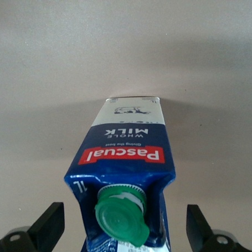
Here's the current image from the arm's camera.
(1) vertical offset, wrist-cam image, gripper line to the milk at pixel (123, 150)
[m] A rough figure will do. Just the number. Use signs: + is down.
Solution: -0.05
